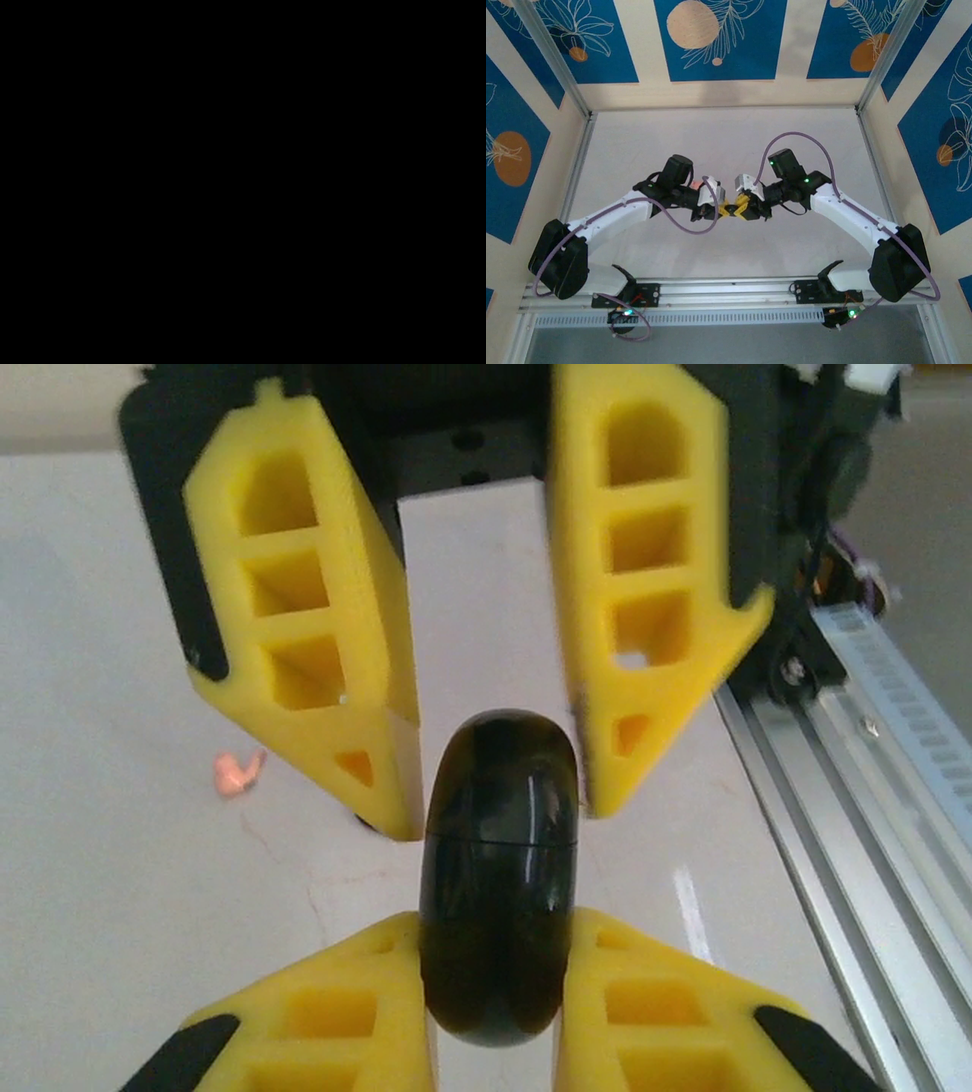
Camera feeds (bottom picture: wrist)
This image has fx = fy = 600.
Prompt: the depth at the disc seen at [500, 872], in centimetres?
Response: Approx. 6.9 cm.

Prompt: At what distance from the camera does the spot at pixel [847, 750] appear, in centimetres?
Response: Approx. 32.9 cm.

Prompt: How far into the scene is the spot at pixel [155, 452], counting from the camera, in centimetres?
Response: Approx. 7.6 cm.

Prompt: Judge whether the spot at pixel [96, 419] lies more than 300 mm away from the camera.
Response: Yes.

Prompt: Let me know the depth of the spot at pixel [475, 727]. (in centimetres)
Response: Approx. 8.1 cm.

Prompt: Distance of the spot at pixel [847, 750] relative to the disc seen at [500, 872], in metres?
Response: Approx. 0.327 m.

